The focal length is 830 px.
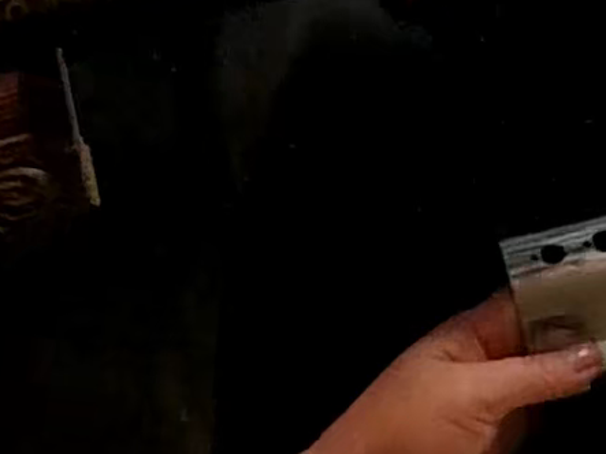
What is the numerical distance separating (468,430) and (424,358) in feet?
0.13

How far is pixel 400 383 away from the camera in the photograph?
35.5 centimetres

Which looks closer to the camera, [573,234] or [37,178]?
[573,234]

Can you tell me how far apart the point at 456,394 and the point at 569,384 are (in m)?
0.05

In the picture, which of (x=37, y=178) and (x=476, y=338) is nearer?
(x=476, y=338)

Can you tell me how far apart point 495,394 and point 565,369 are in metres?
0.04

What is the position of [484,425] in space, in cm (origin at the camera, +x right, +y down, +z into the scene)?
(7.5, 8.2, 34.1)

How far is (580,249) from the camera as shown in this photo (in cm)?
38.2

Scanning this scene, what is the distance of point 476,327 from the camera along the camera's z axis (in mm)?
378

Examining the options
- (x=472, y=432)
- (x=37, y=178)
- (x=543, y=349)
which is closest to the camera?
(x=472, y=432)

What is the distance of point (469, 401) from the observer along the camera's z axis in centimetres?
33.7

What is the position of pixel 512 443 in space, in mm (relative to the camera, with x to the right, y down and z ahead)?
(99, 103, 391)

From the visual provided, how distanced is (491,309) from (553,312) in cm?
2.8

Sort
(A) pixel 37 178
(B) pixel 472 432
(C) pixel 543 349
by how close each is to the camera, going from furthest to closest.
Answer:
(A) pixel 37 178
(C) pixel 543 349
(B) pixel 472 432

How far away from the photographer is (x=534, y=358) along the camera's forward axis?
0.36 m

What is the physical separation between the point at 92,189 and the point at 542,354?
0.44 m

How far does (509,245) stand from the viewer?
0.39 meters

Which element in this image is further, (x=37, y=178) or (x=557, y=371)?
(x=37, y=178)

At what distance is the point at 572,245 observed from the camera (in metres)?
0.38

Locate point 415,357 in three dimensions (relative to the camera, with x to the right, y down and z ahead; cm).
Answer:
(4.9, 5.8, 36.6)

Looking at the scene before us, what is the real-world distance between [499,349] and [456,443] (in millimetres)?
56

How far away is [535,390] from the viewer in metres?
0.35

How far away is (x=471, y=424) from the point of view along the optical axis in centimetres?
33.7
